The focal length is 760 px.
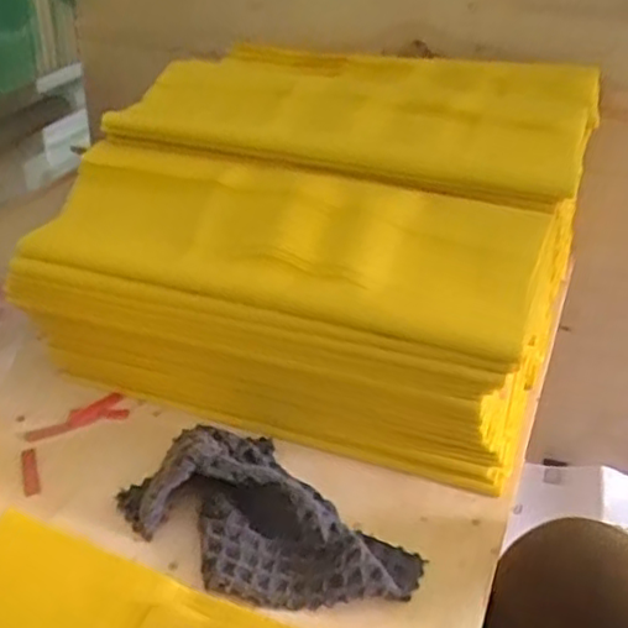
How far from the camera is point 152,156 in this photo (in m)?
0.585

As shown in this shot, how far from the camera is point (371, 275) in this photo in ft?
1.620

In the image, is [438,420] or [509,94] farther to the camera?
[509,94]

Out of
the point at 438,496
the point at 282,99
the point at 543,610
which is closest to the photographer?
the point at 543,610

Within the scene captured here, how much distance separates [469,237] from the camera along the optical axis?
51.3 cm

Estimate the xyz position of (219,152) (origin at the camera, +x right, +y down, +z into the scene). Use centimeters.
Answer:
(-7.1, -12.1, 57.8)

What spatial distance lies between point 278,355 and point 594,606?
242 mm

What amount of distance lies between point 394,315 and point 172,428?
0.204m

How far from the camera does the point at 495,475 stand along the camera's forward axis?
53.6 cm

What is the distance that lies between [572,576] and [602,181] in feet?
1.612

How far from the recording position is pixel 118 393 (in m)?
0.610

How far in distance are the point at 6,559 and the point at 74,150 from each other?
30.40 inches

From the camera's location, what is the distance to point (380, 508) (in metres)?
0.518

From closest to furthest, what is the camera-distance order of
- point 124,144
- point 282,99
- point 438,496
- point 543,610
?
point 543,610, point 438,496, point 124,144, point 282,99

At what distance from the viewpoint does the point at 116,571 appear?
0.419m

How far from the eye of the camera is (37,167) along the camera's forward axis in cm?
107.7

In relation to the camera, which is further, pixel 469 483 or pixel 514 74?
pixel 514 74

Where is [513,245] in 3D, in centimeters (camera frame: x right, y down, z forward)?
(13.1, -4.5, 50.6)

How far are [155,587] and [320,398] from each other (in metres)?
0.177

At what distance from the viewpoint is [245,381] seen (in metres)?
0.548

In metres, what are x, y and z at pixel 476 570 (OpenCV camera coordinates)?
(0.104, 0.164, 0.484)

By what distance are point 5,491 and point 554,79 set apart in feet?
1.940

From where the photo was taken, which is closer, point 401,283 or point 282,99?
point 401,283
